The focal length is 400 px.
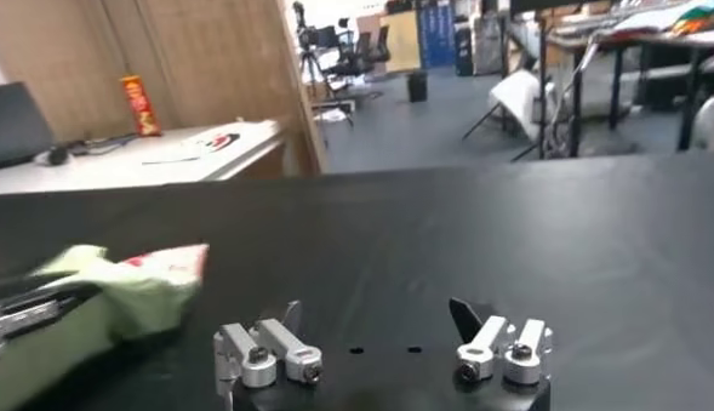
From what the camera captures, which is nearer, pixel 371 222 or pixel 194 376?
pixel 194 376

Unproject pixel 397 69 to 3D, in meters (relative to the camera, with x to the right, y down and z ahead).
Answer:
(0.704, -2.393, 7.088)

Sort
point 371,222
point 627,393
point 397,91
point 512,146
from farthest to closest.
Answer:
point 397,91 → point 512,146 → point 371,222 → point 627,393

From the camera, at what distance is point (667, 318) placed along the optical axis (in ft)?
0.926

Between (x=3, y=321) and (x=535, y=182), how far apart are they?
1.748ft

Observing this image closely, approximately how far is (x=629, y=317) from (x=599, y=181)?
9.86 inches

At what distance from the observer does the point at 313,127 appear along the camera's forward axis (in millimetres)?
1161

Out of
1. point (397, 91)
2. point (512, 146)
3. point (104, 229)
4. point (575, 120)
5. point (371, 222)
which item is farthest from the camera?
point (397, 91)

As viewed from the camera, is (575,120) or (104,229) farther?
(575,120)

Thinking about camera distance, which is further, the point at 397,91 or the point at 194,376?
the point at 397,91

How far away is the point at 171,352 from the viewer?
0.345m

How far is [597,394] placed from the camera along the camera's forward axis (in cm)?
24.0

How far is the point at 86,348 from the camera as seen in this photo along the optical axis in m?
0.315

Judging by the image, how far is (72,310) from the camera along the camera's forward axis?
0.942ft

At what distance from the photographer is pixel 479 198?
50.7 centimetres

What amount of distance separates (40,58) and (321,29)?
5.139 metres

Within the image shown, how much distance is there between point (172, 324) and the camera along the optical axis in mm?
362

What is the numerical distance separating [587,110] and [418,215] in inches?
137.37

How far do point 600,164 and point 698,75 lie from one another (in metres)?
1.867

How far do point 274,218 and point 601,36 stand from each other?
1.878 metres

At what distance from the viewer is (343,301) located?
1.214ft

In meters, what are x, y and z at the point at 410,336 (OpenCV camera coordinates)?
(0.042, 0.104, 0.314)

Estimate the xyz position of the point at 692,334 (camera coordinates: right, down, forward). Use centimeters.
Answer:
(22.9, 8.7, 26.7)
